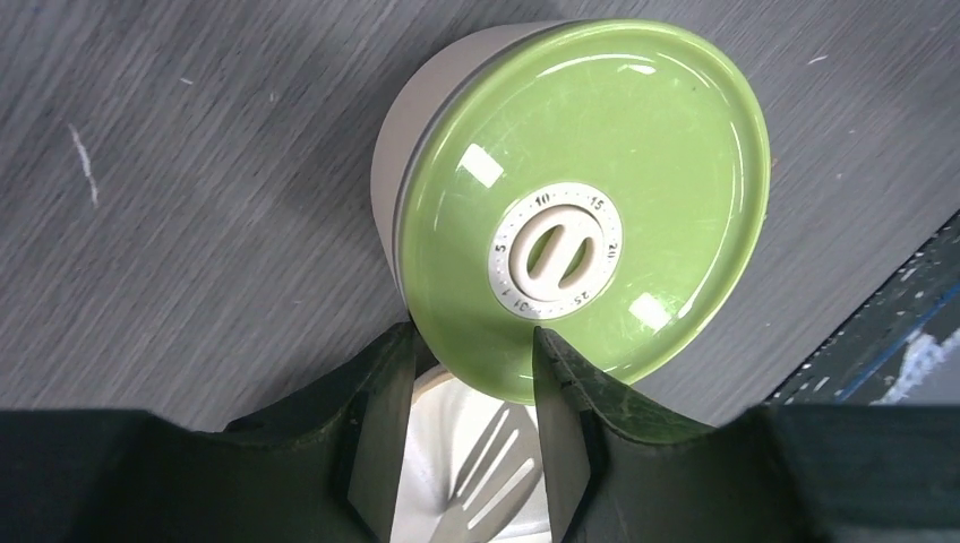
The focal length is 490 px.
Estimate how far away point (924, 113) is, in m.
0.262
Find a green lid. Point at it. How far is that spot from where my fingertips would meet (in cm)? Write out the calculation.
Where the fingertips would meet: at (471, 333), depth ~ 14.9 cm
Green lid: at (608, 115), depth ~ 12.5 cm
Forward = object depth - fingertip depth = 12.5 - 14.9 = -2.4 cm
Right of the fingertips ~ 3.5 cm
Down from the fingertips ~ -5.8 cm
Distance = sqrt(forward**2 + right**2 + down**2) = sqrt((-2.4)**2 + 3.5**2 + (-5.8)**2) = 7.2 cm
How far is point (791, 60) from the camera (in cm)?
22.0
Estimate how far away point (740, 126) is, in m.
0.137
